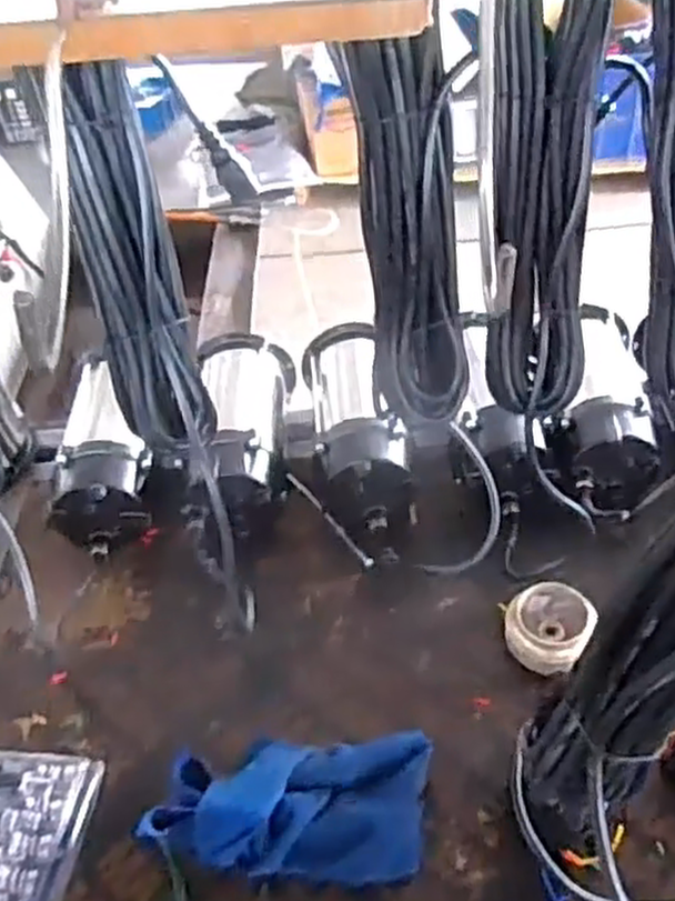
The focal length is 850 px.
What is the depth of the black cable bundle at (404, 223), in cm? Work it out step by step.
Edges: (389, 38), (433, 420)
True size ≈ 27.5 cm
Size in pixels = sqrt((433 - 389)^2 + (420 - 38)^2) = 385 px
Distance = focal length * true size / size in pixels = 850 * 27.5 / 385 = 60.7 cm
